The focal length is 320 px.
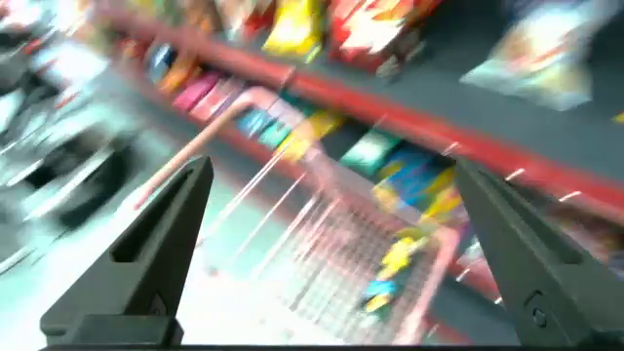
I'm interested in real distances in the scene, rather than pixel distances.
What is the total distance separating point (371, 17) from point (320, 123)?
59.4 centimetres

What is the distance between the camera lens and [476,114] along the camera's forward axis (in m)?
0.584

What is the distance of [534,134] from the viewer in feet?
1.739

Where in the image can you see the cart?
(322, 244)

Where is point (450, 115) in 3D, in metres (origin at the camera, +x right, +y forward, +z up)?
(0.260, 0.594, 0.119)

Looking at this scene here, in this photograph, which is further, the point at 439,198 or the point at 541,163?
the point at 439,198

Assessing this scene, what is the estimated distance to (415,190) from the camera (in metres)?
0.970

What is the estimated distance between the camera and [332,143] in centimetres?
117.7

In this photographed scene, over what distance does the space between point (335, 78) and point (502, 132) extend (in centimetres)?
37.1

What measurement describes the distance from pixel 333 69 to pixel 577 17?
46.0 cm

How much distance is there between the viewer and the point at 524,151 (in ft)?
1.669

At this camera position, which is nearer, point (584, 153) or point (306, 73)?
point (584, 153)

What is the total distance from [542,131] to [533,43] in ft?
0.524

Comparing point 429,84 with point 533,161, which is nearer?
point 533,161

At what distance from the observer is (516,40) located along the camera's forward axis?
570 millimetres

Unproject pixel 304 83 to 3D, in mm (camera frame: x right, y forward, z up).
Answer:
(-20, 761, 230)

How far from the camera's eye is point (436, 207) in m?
0.931

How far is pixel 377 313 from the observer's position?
0.649 metres
